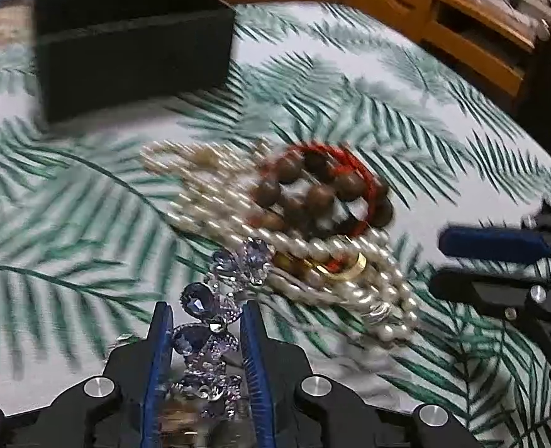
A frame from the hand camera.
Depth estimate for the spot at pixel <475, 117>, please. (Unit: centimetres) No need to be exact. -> 32 cm.
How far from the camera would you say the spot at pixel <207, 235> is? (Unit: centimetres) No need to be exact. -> 17 cm.
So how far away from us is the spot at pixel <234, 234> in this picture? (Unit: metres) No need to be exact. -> 0.17 m.
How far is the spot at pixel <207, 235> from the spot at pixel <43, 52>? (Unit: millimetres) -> 134 mm.
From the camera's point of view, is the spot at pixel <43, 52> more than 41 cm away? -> No.
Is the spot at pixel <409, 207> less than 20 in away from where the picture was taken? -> Yes.
